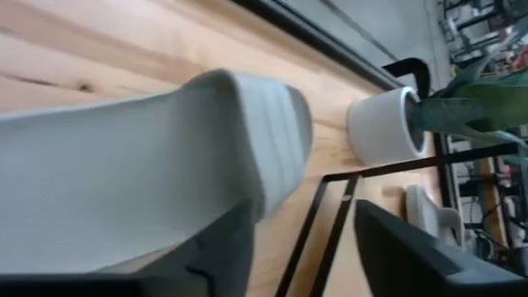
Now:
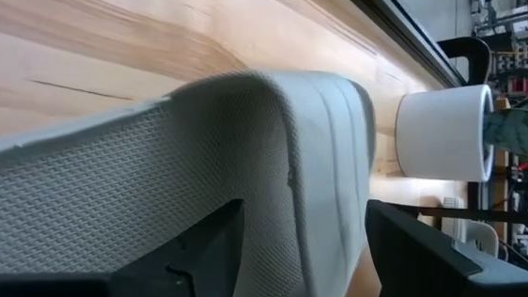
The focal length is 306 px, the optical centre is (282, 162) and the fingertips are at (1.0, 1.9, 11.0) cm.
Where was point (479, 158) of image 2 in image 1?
[407, 138]
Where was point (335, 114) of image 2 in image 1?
[267, 99]
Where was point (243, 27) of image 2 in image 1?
[219, 58]
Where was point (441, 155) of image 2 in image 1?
[380, 141]
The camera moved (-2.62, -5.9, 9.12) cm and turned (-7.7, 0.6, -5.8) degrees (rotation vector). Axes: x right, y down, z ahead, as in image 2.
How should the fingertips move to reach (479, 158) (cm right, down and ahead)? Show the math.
Match in image 1: (407, 138)
Lens distortion: small
Without the rotation = (407, 138) rotated by (7.7, -0.6, 5.8) degrees = (409, 109)
Shift in x = 409 − 479 = -70 px
Pixels from centre = 409 − 282 = 127 px
Depth = (focal length × move right − pixels from centre × move ahead) / shift = (306 × (-2.62) − 127 × 9.12) / (-70) = (-801.72 − 1158.24) / (-70) = -1959.96 / (-70) = 28.0 cm
Right of the camera ≈ 18.2 cm
Down from the camera ≈ -0.3 cm
From the fingertips = (right, down, depth) − fingertips = (18.2, -0.3, 28.0) − (1.0, 1.9, 11.0) = (17.2, -2.2, 17.0) cm
Between the fingers? no
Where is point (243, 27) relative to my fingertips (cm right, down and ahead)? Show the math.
Match in image 1: (219, 58)
Lens distortion: small
Without the rotation = (219, 58) rotated by (7.7, -0.6, 5.8) degrees = (225, 3)
Shift in y = 3 − 27 = -24 px
Pixels from centre = 3 − 162 = -159 px
Depth = (focal length × move down − pixels from centre × move ahead) / shift = (306 × (-5.9) − (-159) × 9.12) / (-24) = (-1805.4 − (-1450.08)) / (-24) = -355.32 / (-24) = 14.8 cm
Right of the camera = (x − centre x) × depth / focal length = (243 − 282) × 14.8 / 306 = -1.9 cm
Down from the camera = (y − centre y) × depth / focal length = (27 − 162) × 14.8 / 306 = -6.5 cm
From the fingertips = (right, down, depth) − fingertips = (-1.9, -6.5, 14.8) − (1.0, 1.9, 11.0) = (-2.9, -8.4, 3.8) cm
Between the fingers? no
